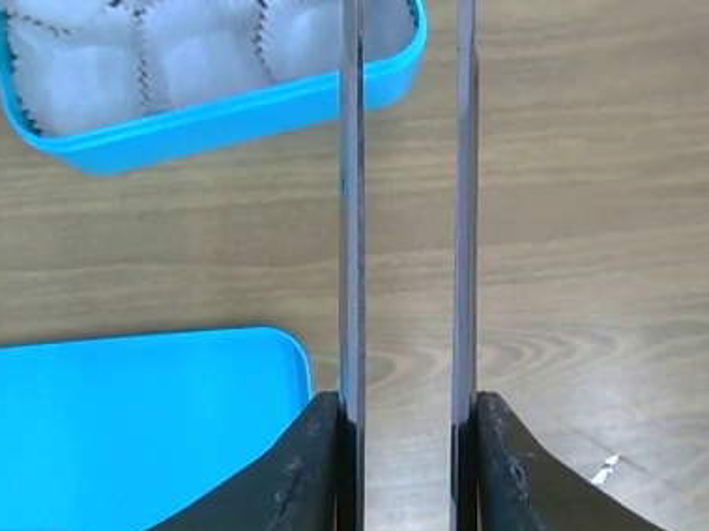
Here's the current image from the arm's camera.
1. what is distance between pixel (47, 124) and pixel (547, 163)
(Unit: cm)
Somewhere around 24.6 centimeters.
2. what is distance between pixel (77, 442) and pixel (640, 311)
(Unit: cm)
Somewhere around 29.5 centimeters.
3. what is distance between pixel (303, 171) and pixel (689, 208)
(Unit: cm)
Somewhere around 20.6 centimeters.
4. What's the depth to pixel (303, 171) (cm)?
It's about 38.3 centimeters away.
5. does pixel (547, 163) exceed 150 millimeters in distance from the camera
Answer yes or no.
yes
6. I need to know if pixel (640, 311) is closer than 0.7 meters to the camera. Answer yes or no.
yes
